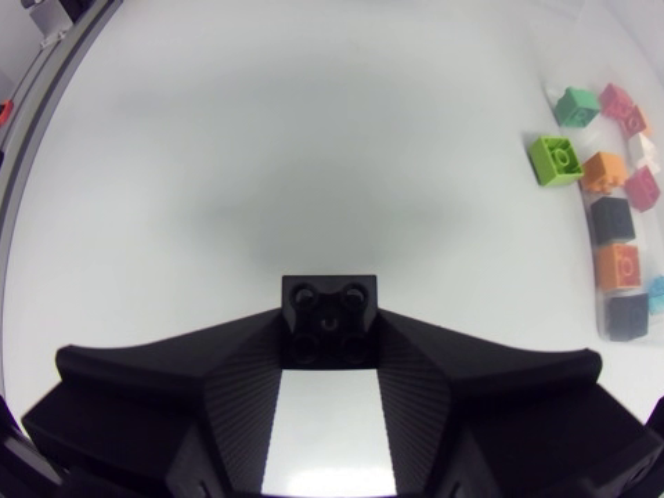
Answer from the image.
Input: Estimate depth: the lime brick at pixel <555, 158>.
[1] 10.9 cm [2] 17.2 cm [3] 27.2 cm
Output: [2] 17.2 cm
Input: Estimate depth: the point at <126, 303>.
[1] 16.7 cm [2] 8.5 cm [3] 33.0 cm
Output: [1] 16.7 cm
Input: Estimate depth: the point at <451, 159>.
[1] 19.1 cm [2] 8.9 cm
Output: [1] 19.1 cm
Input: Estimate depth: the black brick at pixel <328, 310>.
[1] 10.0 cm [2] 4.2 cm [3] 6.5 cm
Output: [1] 10.0 cm
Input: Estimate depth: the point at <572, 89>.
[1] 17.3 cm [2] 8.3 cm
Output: [1] 17.3 cm
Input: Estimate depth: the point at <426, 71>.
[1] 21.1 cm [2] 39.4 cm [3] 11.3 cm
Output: [1] 21.1 cm
